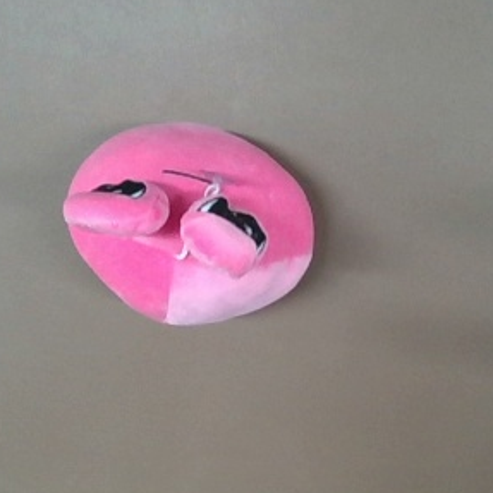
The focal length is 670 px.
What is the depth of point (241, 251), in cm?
38.7
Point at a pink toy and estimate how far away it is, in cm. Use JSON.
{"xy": [186, 219], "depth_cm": 39.4}
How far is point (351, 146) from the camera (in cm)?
53.5
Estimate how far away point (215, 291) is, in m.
0.45
